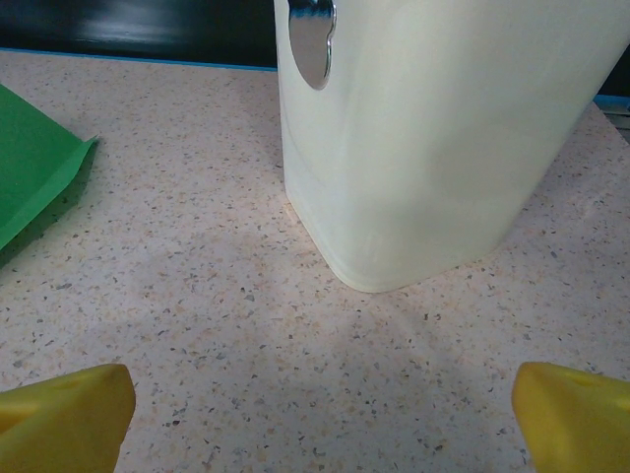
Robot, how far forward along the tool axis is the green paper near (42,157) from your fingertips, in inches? About 7.5 in.
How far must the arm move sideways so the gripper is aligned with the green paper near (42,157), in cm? 19.0 cm left.
